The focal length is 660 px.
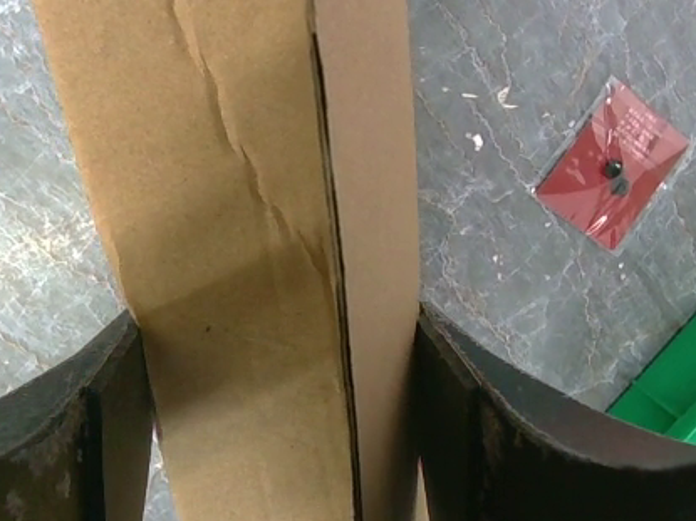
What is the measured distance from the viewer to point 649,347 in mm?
403

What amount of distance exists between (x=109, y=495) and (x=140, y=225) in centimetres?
4.5

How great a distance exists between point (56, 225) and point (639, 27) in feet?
0.97

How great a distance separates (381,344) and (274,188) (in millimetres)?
34

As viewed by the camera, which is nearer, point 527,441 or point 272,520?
point 527,441

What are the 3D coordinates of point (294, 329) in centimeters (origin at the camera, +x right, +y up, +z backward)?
(-1.1, -1.3, -12.7)

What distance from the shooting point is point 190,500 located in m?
0.15

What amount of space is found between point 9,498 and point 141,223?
0.196ft

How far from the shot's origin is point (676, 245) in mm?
382

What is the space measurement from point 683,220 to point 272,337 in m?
0.32

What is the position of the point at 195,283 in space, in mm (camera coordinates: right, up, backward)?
(-29, -4, -121)

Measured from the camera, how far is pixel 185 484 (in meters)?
0.14

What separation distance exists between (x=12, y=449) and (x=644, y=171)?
0.34 meters

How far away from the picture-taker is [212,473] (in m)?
0.14

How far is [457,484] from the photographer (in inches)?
4.25

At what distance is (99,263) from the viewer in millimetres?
296

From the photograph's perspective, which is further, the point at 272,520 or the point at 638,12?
the point at 638,12

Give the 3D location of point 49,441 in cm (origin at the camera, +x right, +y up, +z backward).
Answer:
(-3.5, -2.1, -7.5)

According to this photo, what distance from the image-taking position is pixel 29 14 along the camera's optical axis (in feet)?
0.83

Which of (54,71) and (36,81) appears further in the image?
(36,81)

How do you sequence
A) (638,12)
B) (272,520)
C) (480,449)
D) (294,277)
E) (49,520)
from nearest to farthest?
(49,520)
(480,449)
(294,277)
(272,520)
(638,12)

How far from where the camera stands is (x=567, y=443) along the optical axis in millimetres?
76

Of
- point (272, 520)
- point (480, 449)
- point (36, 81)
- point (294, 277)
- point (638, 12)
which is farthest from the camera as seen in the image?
point (638, 12)
